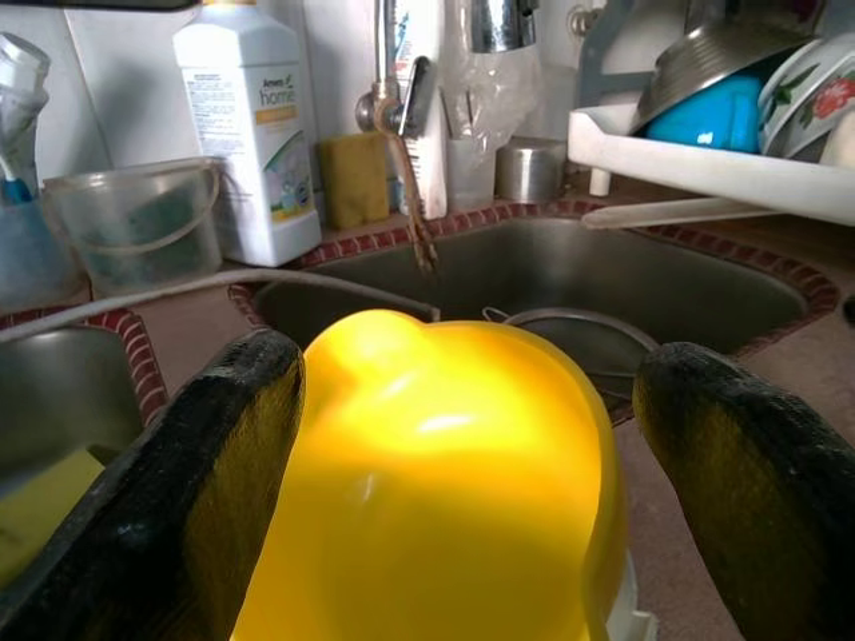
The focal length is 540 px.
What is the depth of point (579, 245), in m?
0.613
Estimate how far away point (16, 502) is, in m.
0.401
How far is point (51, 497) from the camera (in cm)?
40.5
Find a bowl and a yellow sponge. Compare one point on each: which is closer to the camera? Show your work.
Bowl: at (138, 223), depth ≈ 38.5 cm
Yellow sponge: at (352, 160), depth ≈ 54.6 cm
Depths: 38.5 < 54.6
Answer: bowl
